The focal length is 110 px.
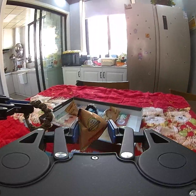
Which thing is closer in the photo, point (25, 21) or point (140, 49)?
point (140, 49)

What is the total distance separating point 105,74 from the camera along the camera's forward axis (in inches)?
76.69

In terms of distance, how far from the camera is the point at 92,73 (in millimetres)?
2027

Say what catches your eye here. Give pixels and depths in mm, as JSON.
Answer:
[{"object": "red cloth", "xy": [125, 95], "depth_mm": 631}]

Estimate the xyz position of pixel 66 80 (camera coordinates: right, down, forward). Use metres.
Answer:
(-0.680, -0.365, 2.318)

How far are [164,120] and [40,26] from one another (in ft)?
7.300

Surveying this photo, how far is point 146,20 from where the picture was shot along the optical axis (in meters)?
1.092

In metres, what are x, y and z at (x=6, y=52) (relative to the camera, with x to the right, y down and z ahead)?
(-3.246, -1.598, 2.727)

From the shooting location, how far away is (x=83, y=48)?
2319mm

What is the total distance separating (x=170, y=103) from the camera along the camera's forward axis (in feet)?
1.642

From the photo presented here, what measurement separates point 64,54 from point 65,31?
2.168 feet

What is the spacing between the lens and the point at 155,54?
1224 millimetres

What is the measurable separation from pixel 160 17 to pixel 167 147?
5.301 feet

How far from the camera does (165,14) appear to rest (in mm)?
954

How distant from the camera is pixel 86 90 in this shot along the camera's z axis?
715mm

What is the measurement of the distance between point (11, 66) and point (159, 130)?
4.497 meters

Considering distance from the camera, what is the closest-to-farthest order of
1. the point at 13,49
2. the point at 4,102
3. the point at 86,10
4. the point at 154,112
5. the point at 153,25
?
the point at 4,102
the point at 154,112
the point at 153,25
the point at 86,10
the point at 13,49
